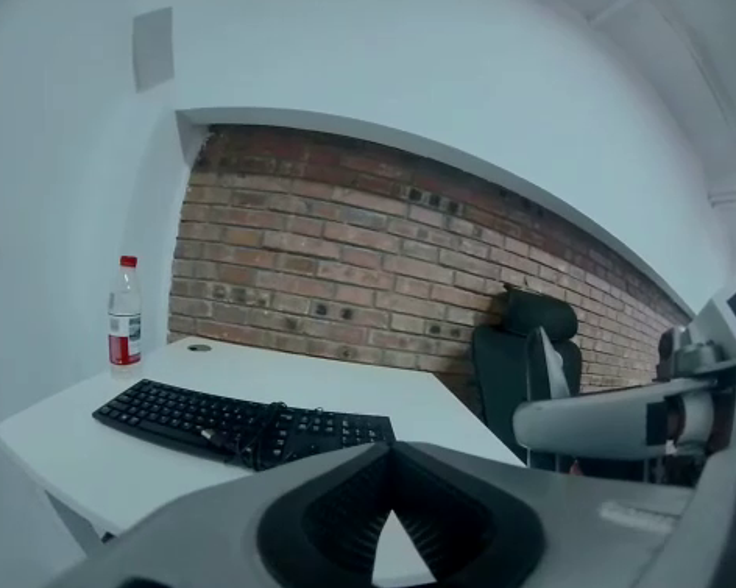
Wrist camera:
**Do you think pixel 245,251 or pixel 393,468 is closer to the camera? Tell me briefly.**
Pixel 393,468, by the look of it.

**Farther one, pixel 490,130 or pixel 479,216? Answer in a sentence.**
Pixel 479,216 sits farther back.

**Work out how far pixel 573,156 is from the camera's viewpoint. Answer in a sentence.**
It's 24.8 inches away.

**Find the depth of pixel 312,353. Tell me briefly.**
27.5 inches from the camera.

